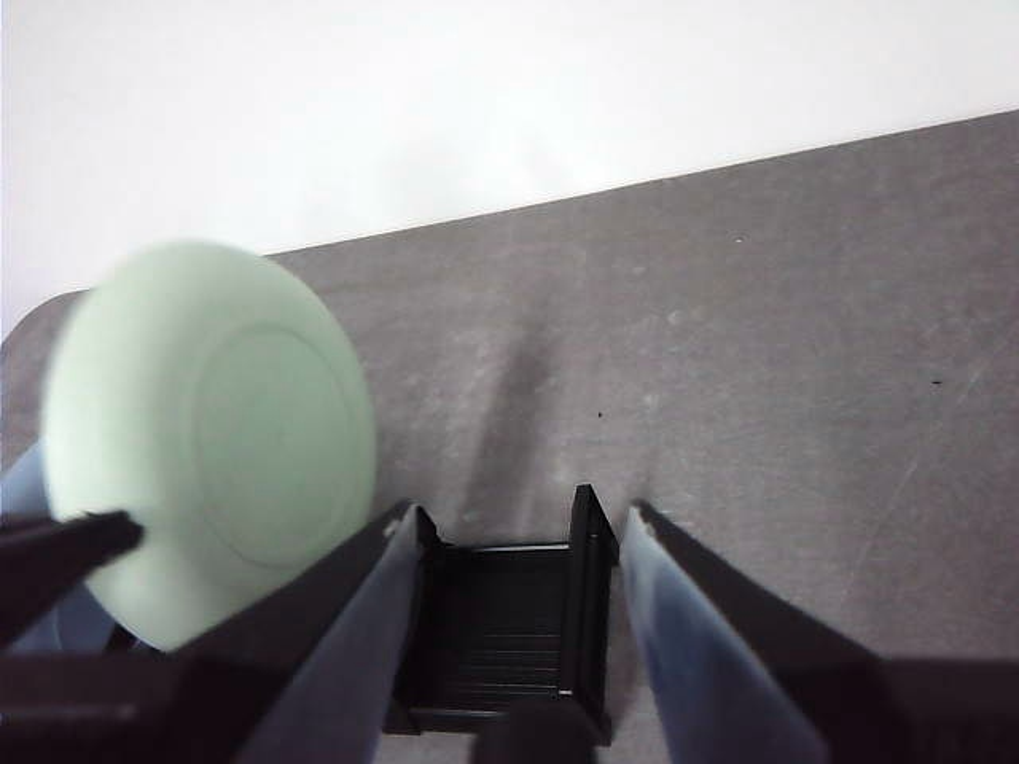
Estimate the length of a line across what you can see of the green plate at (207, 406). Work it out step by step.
Real size: about 16.7 cm
Edge pixels: (53, 513), (348, 339)
Size in pixels = sqrt((348 - 53)^2 + (513 - 339)^2) = 342 px
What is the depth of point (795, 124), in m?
0.659
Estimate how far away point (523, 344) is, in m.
0.619
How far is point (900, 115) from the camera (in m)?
0.639
